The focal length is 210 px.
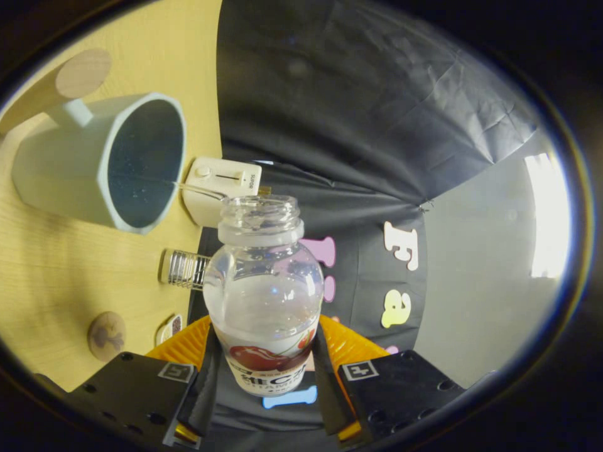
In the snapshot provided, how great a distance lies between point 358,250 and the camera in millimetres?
1084

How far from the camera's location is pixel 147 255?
289 millimetres

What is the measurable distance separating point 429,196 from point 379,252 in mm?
717

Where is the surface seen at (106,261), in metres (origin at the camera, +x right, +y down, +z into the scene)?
(-0.247, 0.050, 0.171)

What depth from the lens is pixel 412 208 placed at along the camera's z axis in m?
1.476

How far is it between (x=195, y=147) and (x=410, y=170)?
1174 mm

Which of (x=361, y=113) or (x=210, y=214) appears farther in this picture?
(x=361, y=113)

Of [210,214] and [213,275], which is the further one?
[210,214]

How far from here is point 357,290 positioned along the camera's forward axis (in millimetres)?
967

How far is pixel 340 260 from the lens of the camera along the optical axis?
1.015 meters

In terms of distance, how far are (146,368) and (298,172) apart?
123.6cm

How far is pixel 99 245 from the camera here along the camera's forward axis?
159 millimetres

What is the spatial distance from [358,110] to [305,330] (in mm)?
981

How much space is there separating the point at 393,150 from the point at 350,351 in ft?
3.806

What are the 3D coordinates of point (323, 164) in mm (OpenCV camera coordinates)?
(135, -411, 1150)

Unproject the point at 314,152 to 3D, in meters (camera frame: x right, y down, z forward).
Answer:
(0.081, -0.457, 1.063)

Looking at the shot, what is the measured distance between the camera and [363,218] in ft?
3.989

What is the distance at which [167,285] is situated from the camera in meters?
0.370

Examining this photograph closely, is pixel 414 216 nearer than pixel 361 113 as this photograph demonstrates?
No

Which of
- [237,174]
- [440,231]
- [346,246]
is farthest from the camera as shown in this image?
[440,231]

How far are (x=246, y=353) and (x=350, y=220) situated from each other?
1.135 metres

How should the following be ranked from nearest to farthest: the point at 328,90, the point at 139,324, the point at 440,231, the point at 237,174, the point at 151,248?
the point at 139,324
the point at 151,248
the point at 237,174
the point at 328,90
the point at 440,231

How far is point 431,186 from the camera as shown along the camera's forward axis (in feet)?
4.024
